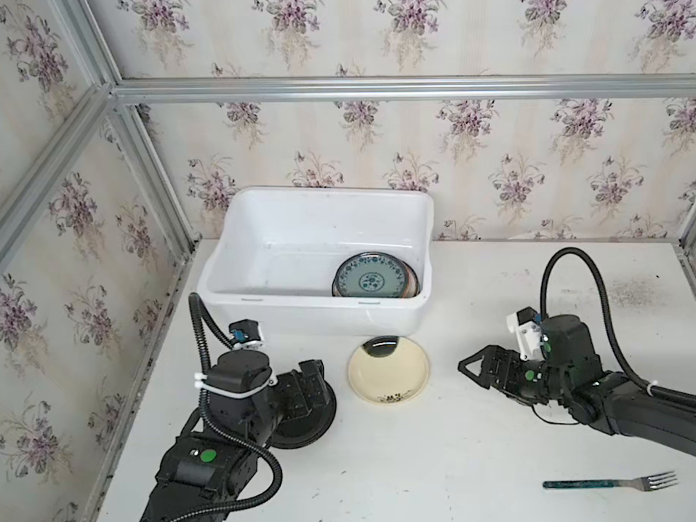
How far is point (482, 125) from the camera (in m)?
1.101
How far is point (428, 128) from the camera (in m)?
1.103
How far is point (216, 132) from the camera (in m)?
1.098
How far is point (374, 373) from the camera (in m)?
0.995
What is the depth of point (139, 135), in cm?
102.6
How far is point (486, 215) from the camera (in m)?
1.246
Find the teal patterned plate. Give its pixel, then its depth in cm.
(366, 274), 111.6 cm
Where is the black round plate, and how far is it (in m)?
(313, 421), 0.934 m
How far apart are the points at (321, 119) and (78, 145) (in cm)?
43.5
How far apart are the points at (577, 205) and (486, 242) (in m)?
0.225
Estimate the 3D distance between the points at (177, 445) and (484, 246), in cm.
84.8
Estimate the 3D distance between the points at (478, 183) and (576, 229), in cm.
27.5
